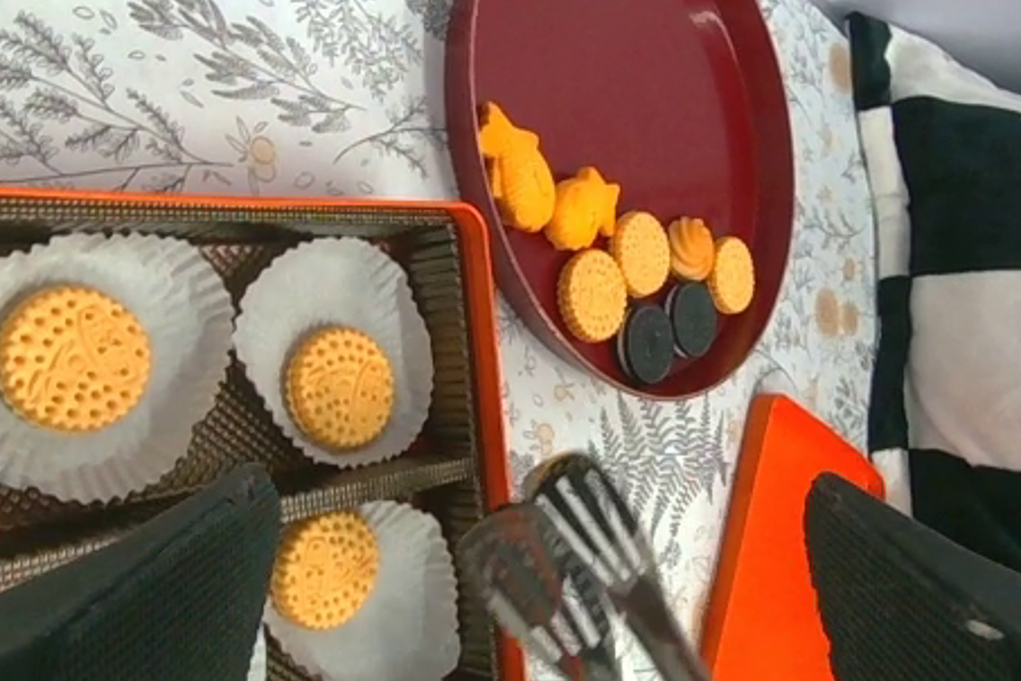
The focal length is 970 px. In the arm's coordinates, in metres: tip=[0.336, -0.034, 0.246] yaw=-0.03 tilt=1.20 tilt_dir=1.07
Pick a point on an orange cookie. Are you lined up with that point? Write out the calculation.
Orange cookie: pixel (70, 361)
Where the gripper would land if it went straight down: (3, 470)
Error right in the image ≈ 0.017 m
Error up in the image ≈ 0.035 m
Image right, in the arm's axes = (cos(yaw), sin(yaw)) = (cos(-0.03), sin(-0.03)) = (1.000, -0.030)
Image up, in the arm's axes = (-sin(yaw), cos(yaw)) = (0.030, 1.000)
Move = error right · image right + error up · image up = 0.017 · (1.000, -0.030) + 0.035 · (0.030, 1.000) = (0.018, 0.034) m
Goal = tip + move = (0.336, -0.034) + (0.018, 0.034) = (0.354, 0.000) m
Distance to move = √(0.018² + 0.034²) = 0.038 m
Lined up (within 0.02 m)? 0.038 ≥ 0.02, so no
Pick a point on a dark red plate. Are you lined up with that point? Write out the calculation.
Dark red plate: pixel (609, 34)
Where the gripper would land if it went straight down: (3, 470)
Error right in the image ≈ 0.305 m
Error up in the image ≈ 0.243 m
Image right, in the arm's axes = (cos(yaw), sin(yaw)) = (cos(-0.03), sin(-0.03)) = (1.000, -0.030)
Image up, in the arm's axes = (-sin(yaw), cos(yaw)) = (0.030, 1.000)
Move = error right · image right + error up · image up = 0.305 · (1.000, -0.030) + 0.243 · (0.030, 1.000) = (0.312, 0.234) m
Goal = tip + move = (0.336, -0.034) + (0.312, 0.234) = (0.648, 0.200) m
Distance to move = √(0.312² + 0.234²) = 0.390 m
Lined up (within 0.02 m)? 0.390 ≥ 0.02, so no
